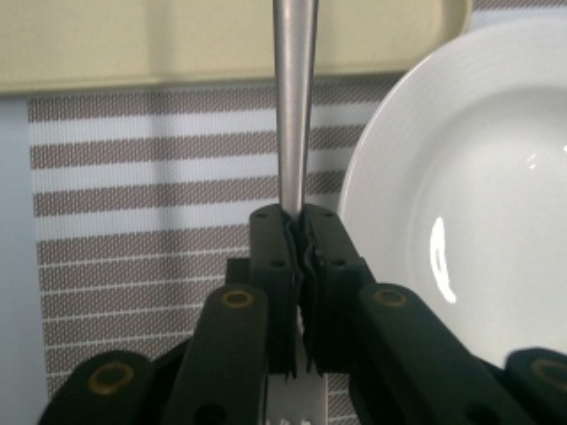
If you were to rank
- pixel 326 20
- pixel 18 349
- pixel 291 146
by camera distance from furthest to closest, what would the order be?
pixel 326 20, pixel 18 349, pixel 291 146

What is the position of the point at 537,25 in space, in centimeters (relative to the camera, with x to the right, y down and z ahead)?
(11.4, -8.4, 18.0)

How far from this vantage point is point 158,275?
180 mm

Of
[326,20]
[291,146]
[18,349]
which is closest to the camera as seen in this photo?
[291,146]

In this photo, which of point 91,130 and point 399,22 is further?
point 399,22

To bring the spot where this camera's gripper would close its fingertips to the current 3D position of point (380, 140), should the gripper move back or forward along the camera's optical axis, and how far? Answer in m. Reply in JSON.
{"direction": "forward", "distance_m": 0.056}

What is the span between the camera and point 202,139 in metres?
0.185

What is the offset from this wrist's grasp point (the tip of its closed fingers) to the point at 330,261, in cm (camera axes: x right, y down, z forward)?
(0.8, 0.1, -3.3)

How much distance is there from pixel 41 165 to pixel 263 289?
0.488 feet

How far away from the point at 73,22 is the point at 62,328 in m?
0.145

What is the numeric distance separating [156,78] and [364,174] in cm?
10.5

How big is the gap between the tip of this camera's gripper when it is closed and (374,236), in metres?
0.069

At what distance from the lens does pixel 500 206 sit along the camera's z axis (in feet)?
0.671

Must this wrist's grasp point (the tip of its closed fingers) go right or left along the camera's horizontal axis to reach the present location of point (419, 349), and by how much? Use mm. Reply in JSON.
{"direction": "right", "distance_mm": 19}

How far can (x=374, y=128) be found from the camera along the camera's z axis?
0.548ft

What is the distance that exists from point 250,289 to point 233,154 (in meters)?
0.122

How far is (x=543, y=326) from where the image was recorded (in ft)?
0.670

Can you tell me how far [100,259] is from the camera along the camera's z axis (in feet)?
0.574

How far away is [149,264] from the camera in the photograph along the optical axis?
0.587ft

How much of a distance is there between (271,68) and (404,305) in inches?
5.95

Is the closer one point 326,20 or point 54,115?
point 54,115

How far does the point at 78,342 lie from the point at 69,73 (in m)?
0.127

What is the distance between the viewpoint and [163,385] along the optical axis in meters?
0.060

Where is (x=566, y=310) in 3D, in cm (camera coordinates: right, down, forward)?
(14.4, 5.1, 20.6)

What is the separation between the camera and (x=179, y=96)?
184 mm

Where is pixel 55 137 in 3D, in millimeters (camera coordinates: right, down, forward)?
(-107, -35, 173)

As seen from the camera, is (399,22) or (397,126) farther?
(399,22)
